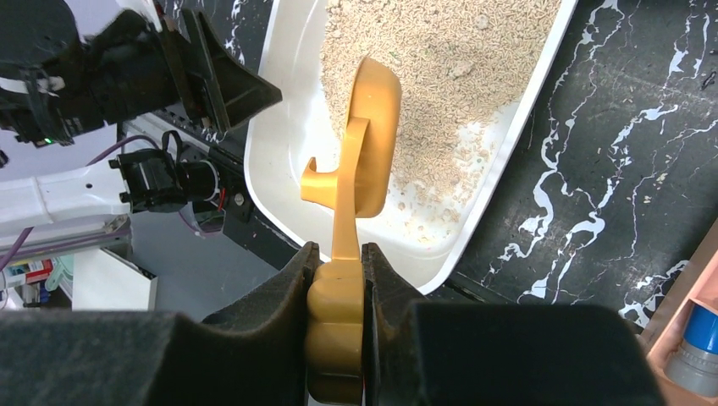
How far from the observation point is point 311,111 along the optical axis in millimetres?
467

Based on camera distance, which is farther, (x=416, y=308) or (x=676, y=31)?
(x=676, y=31)

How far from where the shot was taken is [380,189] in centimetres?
21.4

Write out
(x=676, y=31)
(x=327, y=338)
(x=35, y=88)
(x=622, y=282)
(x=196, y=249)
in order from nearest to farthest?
(x=327, y=338)
(x=35, y=88)
(x=676, y=31)
(x=622, y=282)
(x=196, y=249)

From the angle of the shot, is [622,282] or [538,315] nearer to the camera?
[538,315]

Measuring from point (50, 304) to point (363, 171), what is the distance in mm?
1369

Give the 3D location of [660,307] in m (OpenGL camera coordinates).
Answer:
(0.243, -0.081, -0.293)

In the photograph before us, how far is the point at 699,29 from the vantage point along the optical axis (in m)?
0.26

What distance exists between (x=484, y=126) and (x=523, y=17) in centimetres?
9.5

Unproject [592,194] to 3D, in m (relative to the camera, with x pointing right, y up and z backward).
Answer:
(0.201, 0.011, -0.315)

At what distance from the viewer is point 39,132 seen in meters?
0.26

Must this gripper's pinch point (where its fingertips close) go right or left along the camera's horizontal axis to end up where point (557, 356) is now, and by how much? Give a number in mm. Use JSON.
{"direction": "right", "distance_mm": 25}

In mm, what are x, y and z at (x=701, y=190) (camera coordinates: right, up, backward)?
(259, 12, -275)

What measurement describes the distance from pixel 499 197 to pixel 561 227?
61 mm

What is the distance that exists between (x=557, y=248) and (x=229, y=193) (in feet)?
1.52

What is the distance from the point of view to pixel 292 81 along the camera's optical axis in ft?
1.50

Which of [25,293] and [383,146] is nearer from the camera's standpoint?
[383,146]

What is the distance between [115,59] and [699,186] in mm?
452

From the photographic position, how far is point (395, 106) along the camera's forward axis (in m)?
0.21

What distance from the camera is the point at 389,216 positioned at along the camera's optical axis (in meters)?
0.42

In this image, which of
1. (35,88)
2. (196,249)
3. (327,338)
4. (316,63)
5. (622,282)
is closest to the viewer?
(327,338)

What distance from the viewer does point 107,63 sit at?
271 millimetres

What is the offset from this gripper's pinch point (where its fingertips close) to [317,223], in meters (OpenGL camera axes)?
(-0.043, -0.002, -0.287)

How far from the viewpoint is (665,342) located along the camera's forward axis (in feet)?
0.90

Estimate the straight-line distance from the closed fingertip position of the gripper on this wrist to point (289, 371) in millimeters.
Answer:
66

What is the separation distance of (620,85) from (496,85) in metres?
0.10

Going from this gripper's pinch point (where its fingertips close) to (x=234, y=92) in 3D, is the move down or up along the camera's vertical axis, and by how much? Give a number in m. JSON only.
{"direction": "up", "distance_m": 0.121}
